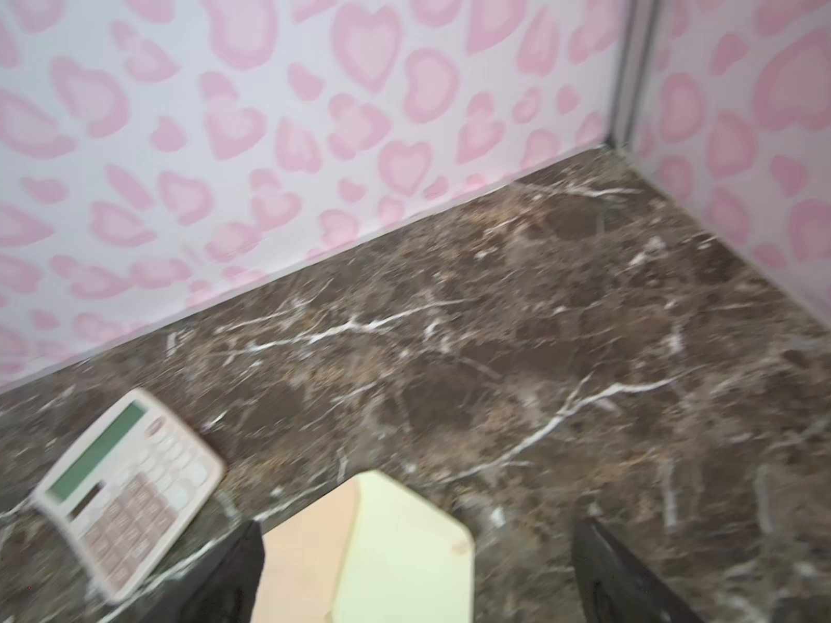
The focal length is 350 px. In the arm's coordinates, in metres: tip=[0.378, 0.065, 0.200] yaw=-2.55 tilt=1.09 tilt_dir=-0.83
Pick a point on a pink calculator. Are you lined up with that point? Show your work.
Pink calculator: at (133, 481)
Spot straight below the gripper: (488, 545)
Gap right in the picture ≈ -0.324 m
Gap up in the picture ≈ 0.055 m
Picture right, in the arm's axes = (cos(yaw), sin(yaw)) = (cos(-2.55), sin(-2.55)) = (-0.830, -0.558)
Picture up, in the arm's axes = (-sin(yaw), cos(yaw)) = (0.558, -0.830)
Move = gap right × picture right + gap up × picture up = -0.324 × (-0.830, -0.558) + 0.055 × (0.558, -0.830) = (0.300, 0.135) m
Goal = tip + move = (0.378, 0.065) + (0.300, 0.135) = (0.678, 0.200) m
Length of the move = √(0.300² + 0.135²) = 0.329 m
Lined up (within 0.02 m)? 0.329 ≥ 0.02, so no
